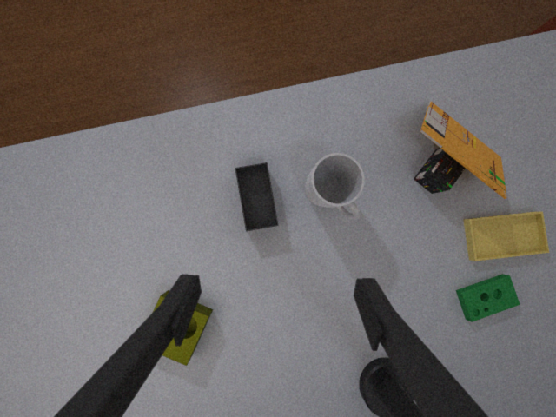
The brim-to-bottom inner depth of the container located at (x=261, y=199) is 30 millimetres.
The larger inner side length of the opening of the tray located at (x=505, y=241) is 132 millimetres.
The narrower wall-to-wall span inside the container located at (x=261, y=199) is 50 millimetres.
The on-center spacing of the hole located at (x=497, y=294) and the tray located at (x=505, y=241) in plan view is 105 millimetres.
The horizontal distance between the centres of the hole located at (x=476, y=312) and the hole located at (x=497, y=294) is 51 millimetres.
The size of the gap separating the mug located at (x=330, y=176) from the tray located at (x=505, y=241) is 221 millimetres.
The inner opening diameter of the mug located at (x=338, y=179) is 69 millimetres.
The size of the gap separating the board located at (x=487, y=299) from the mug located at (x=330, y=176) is 239 millimetres.
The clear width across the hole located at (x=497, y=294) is 17 millimetres.
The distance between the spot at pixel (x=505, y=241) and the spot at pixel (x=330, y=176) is 342 millimetres.
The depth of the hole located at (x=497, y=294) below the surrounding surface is 8 millimetres.
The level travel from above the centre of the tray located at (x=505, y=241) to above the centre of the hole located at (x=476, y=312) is 149 millimetres.
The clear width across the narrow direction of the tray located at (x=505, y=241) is 67 millimetres.
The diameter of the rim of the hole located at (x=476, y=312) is 14 millimetres.
